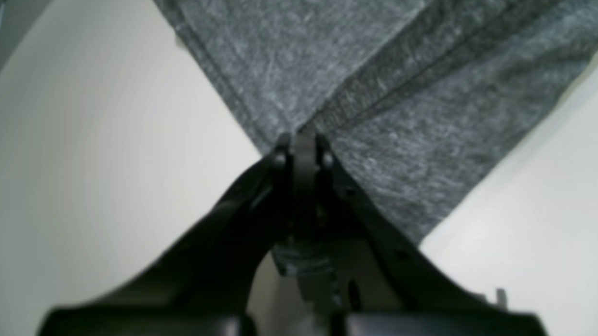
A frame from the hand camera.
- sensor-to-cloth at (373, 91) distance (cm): 13.2
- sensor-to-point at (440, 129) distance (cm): 12.1
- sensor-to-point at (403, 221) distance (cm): 11.8
